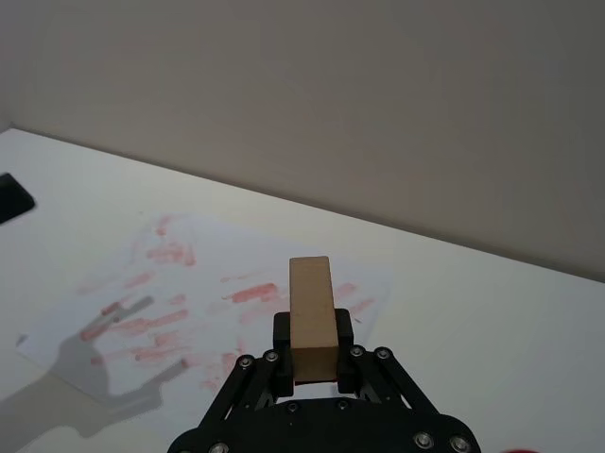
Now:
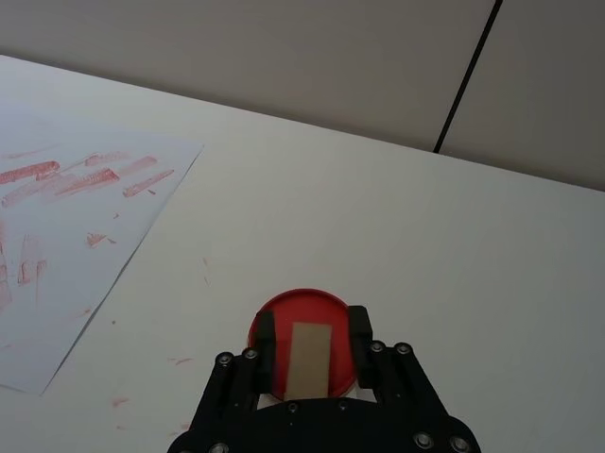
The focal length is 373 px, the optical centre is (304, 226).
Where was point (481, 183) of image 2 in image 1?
out of view
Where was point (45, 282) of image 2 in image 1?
hidden
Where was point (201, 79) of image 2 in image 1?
[383, 207]
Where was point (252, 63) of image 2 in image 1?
[436, 198]
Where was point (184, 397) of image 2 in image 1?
out of view
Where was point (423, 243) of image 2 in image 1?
out of view
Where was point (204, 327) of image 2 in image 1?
out of view
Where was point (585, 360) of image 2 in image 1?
out of view
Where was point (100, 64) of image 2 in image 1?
[295, 190]
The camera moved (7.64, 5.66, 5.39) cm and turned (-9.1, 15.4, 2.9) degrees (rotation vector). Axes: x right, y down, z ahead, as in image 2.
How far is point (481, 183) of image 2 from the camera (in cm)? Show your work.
In image 1: out of view, so can't triangulate
Estimated depth ≈ 31.1 cm
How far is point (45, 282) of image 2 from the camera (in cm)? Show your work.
In image 1: hidden, so can't triangulate
Estimated depth ≈ 23.8 cm
